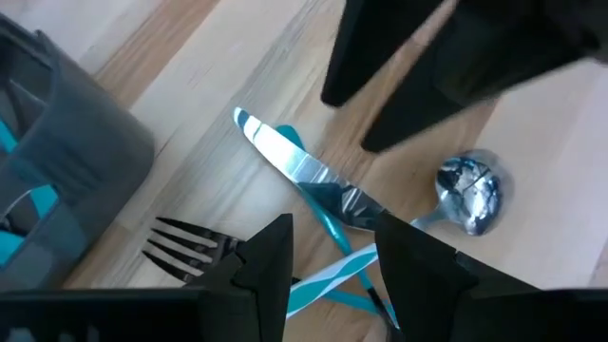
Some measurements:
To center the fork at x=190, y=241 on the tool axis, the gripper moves 2.8 in to the left and 1.3 in down.
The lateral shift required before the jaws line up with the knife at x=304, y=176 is 0.5 in to the left.
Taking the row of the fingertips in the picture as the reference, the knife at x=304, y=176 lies above it.
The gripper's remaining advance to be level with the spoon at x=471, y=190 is 2.1 in.
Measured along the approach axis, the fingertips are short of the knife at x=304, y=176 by 2.2 in.
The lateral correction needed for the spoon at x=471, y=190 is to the right.
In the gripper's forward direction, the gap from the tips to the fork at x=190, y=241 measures 1.7 in.
